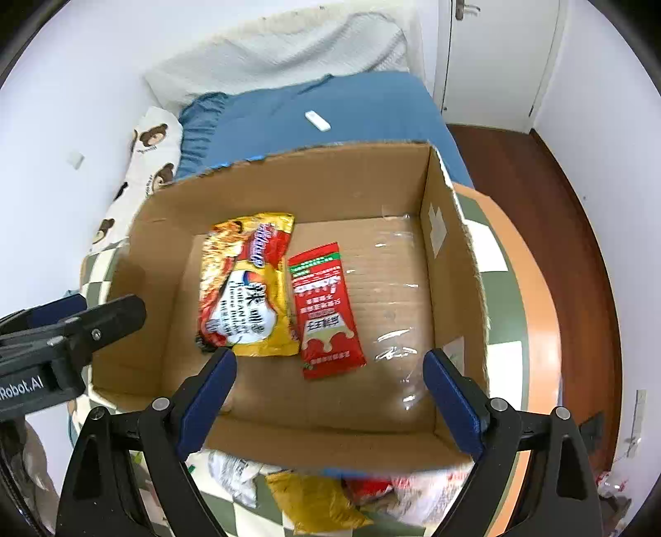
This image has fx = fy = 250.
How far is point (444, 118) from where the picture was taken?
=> about 53.9 in
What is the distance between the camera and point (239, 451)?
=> about 4.9 in
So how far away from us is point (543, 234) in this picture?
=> about 40.4 in
